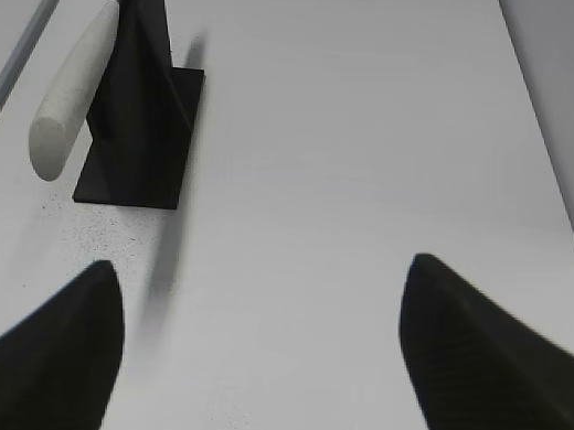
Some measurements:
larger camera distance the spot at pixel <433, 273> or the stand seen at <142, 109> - the stand seen at <142, 109>
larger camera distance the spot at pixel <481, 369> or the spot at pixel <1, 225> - the spot at pixel <1, 225>
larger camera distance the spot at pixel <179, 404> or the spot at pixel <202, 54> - the spot at pixel <202, 54>
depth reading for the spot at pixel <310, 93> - 0.490 m
